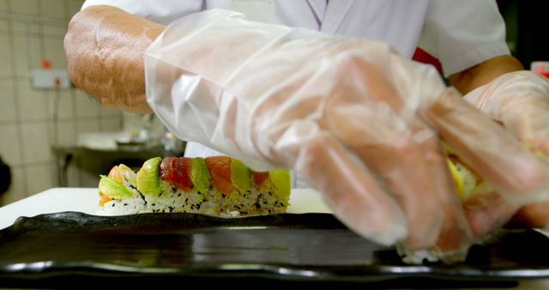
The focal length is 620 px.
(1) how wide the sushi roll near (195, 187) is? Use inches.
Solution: About 1.9 inches across.
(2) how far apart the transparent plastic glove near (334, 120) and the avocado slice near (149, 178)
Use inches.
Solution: Close to 9.3 inches.
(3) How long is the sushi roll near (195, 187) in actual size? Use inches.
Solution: Looks like 6.7 inches.
